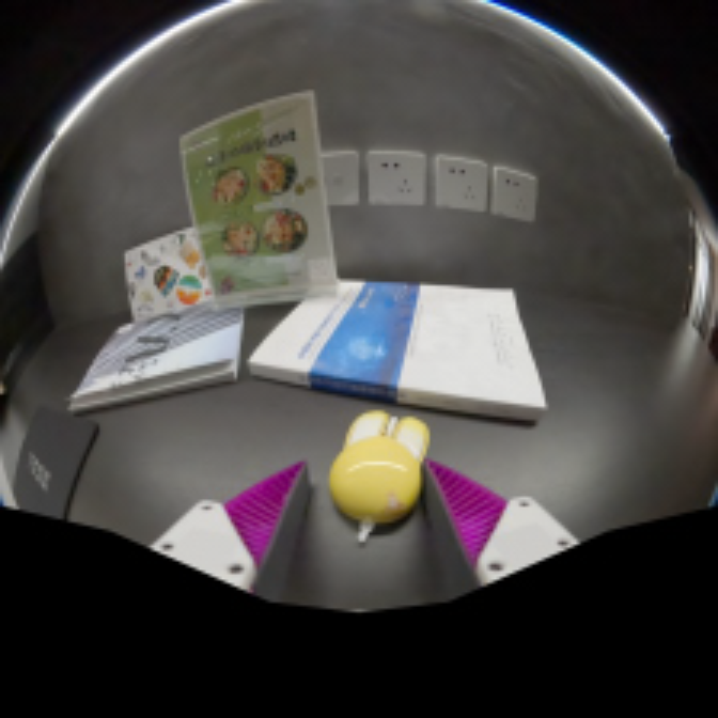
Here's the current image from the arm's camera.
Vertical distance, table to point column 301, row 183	18.6 centimetres
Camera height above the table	18.8 centimetres
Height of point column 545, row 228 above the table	13.7 centimetres
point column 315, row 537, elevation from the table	0.0 centimetres
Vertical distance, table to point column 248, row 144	26.0 centimetres
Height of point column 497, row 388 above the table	2.3 centimetres
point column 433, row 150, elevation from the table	24.2 centimetres
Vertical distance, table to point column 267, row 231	12.3 centimetres
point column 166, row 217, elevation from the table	18.0 centimetres
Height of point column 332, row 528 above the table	0.0 centimetres
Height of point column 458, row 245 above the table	8.1 centimetres
